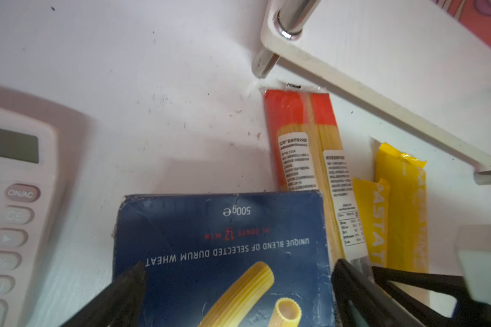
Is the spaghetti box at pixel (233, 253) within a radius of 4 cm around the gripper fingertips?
yep

